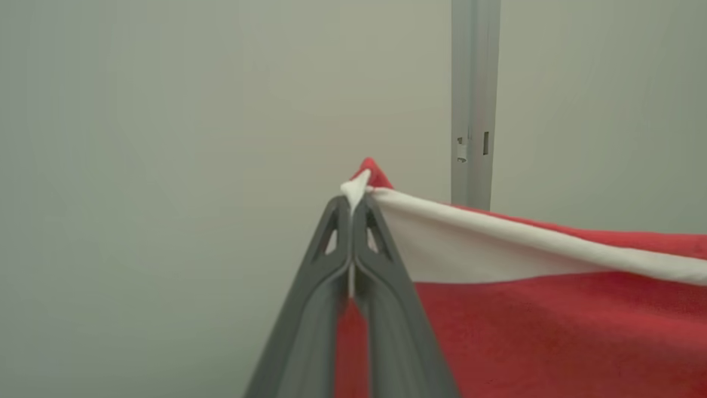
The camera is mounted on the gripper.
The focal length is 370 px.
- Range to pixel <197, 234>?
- 42.9 centimeters
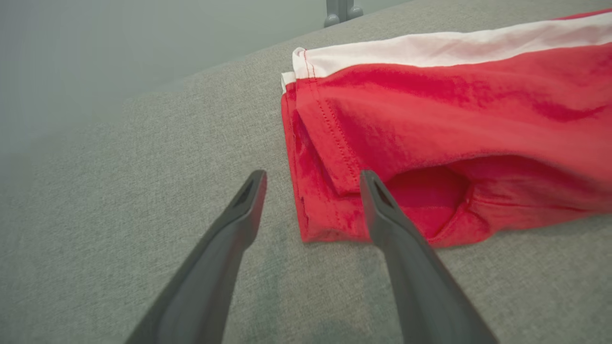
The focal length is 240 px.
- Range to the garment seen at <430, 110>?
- 14.9 centimeters
